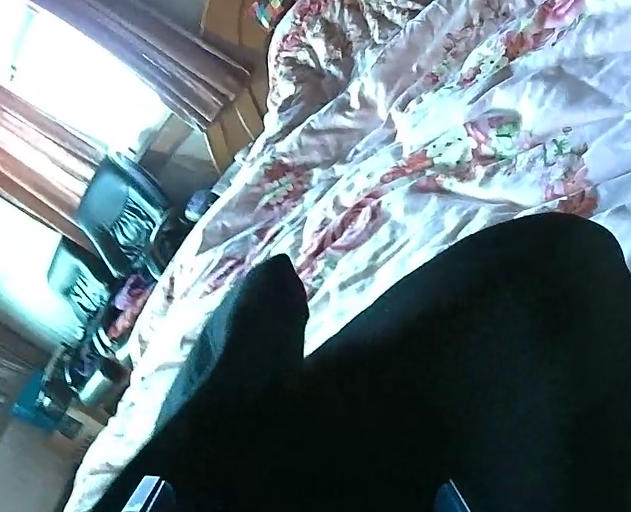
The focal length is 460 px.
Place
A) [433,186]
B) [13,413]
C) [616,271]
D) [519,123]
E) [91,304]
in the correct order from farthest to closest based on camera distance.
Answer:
[13,413], [91,304], [433,186], [519,123], [616,271]

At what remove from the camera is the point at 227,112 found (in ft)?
6.35

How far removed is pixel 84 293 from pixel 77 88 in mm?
1257

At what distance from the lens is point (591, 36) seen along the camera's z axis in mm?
313

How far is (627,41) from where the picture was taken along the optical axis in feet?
0.90

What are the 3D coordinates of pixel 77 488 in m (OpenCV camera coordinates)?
(-0.330, 0.303, 0.510)

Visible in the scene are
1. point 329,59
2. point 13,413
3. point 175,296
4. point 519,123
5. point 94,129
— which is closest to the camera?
point 519,123

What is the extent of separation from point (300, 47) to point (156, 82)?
0.77 meters

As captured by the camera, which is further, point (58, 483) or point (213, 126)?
point (58, 483)

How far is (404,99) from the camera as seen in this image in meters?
0.62

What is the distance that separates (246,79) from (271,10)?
13.46 inches

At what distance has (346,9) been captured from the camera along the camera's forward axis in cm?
125.1

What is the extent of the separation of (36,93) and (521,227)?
8.354 ft

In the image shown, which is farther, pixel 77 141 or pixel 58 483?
pixel 58 483

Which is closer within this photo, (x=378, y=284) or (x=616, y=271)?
(x=616, y=271)

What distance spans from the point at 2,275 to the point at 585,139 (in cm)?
353.6

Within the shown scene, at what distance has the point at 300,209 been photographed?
0.65 metres

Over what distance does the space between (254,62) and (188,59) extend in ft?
0.87

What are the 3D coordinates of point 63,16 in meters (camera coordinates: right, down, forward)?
(-1.077, -1.150, 1.641)

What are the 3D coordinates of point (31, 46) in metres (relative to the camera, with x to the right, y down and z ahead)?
(-1.373, -1.155, 1.831)

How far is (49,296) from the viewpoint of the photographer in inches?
112.49

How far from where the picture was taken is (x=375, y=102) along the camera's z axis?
0.66 meters

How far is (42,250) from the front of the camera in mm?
2619
